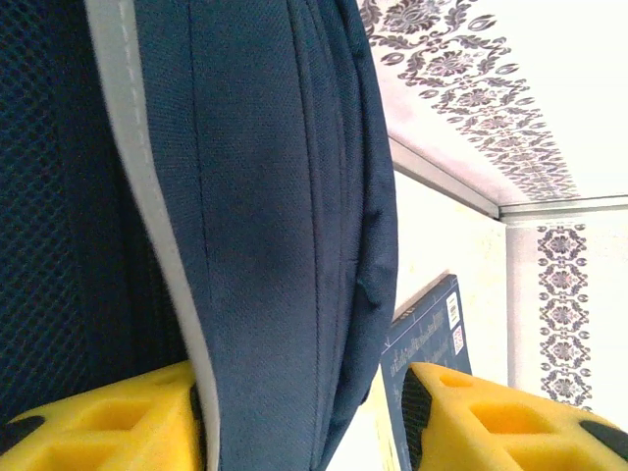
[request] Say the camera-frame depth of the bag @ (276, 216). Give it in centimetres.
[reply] Roughly 9.3 cm.
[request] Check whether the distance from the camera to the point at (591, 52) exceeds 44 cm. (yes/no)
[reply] No.
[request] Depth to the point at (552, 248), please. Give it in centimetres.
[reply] Roughly 66.4 cm.
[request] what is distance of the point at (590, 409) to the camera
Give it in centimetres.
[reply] Roughly 61.1 cm.
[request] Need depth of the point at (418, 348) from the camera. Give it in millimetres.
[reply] Roughly 337 mm.
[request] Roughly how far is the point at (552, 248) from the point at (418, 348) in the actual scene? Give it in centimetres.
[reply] Roughly 47.0 cm.
